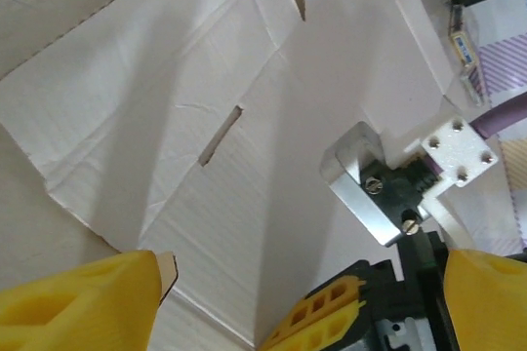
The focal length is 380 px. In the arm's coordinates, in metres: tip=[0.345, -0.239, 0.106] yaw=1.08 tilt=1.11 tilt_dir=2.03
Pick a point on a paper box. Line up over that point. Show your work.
Paper box: at (167, 77)
Where the gripper would land: (129, 271)
Gap right in the picture ≈ 0.004 m
Gap up in the picture ≈ 0.084 m
Picture right, in the arm's axes = (cos(yaw), sin(yaw)) = (cos(1.08), sin(1.08)) = (0.471, 0.882)
Picture up, in the arm's axes = (-sin(yaw), cos(yaw)) = (-0.882, 0.471)
Move = gap right × picture right + gap up × picture up = 0.004 × (0.471, 0.882) + 0.084 × (-0.882, 0.471) = (-0.072, 0.043) m
New position = tip + move = (0.345, -0.239) + (-0.072, 0.043) = (0.273, -0.196) m
Length of the move = √((-0.072)² + 0.043²) = 0.084 m
Lined up before the move (within 0.02 m)? 0.084 ≥ 0.02, so no
